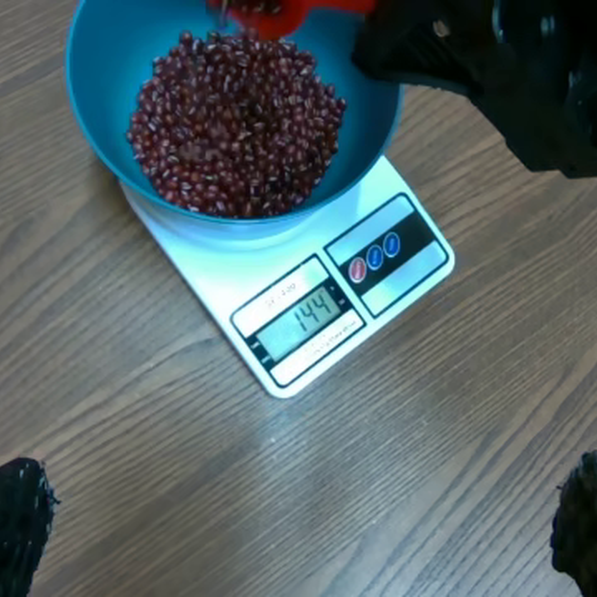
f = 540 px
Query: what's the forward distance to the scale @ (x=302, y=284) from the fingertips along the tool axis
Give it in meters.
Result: 0.233
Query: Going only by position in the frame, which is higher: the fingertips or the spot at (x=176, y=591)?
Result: the fingertips
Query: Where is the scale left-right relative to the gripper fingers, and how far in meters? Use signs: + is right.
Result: -0.007
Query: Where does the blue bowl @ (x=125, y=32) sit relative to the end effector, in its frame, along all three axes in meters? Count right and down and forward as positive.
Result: [-0.103, -0.075, +0.256]
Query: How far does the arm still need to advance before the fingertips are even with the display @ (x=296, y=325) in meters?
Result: 0.219
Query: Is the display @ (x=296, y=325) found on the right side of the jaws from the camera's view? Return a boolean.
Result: false
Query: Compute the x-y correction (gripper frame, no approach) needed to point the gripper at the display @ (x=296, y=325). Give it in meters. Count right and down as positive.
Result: [-0.011, +0.087]
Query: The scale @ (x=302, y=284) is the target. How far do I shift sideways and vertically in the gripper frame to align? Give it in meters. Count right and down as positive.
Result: [-0.007, +0.066]
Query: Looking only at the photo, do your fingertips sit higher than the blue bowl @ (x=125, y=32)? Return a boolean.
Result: false
